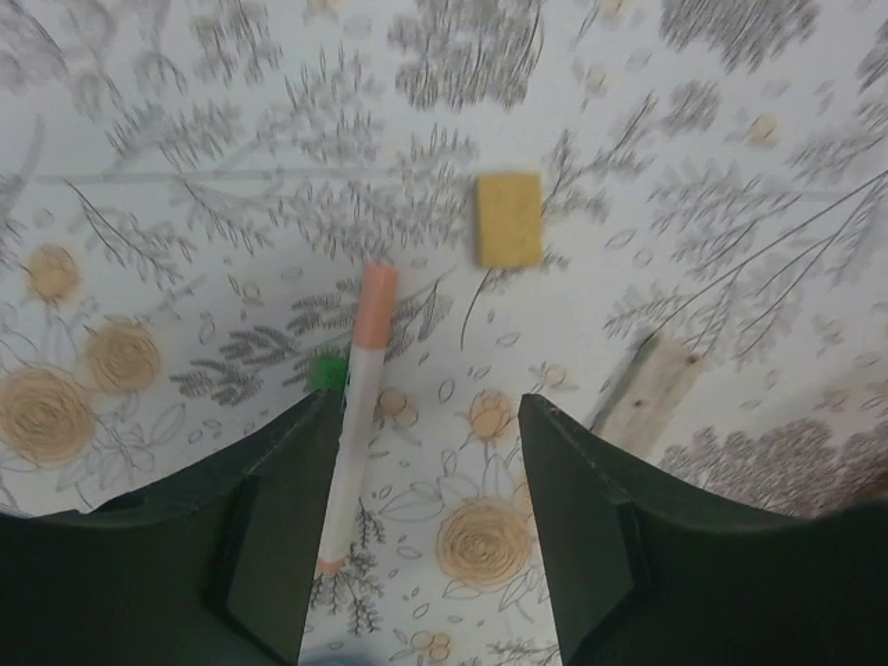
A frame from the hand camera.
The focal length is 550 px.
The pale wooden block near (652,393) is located 97 millimeters from the end effector's fingertips.
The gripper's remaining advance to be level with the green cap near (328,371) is 40 millimeters.
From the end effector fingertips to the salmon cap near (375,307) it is 57 millimeters.
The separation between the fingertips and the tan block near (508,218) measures 75 millimeters.
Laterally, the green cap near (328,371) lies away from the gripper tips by 38 millimeters left.
